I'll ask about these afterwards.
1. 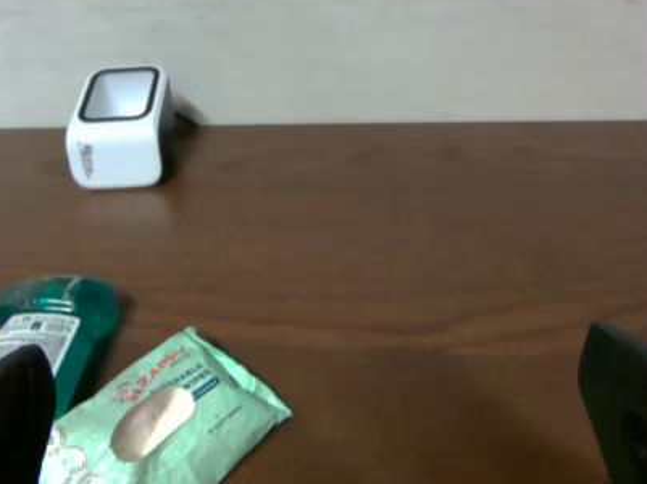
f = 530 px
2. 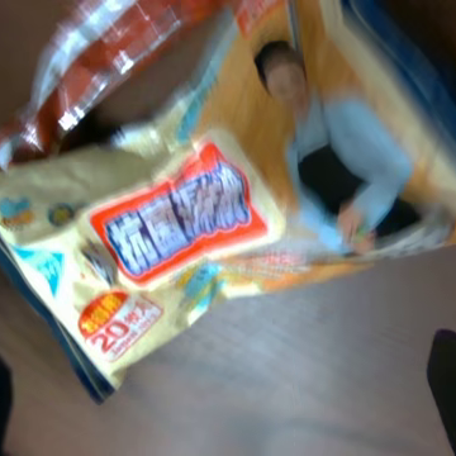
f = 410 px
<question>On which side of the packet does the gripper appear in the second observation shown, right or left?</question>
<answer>left</answer>
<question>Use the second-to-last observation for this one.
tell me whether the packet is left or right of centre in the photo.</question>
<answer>left</answer>
